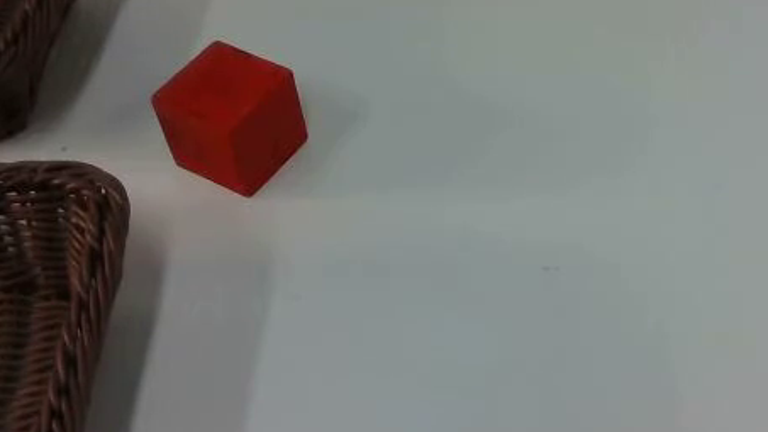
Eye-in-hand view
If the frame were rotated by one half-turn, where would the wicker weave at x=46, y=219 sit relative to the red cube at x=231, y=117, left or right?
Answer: right
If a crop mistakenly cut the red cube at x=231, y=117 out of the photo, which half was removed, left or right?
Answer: left
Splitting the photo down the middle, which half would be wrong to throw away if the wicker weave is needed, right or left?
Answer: left
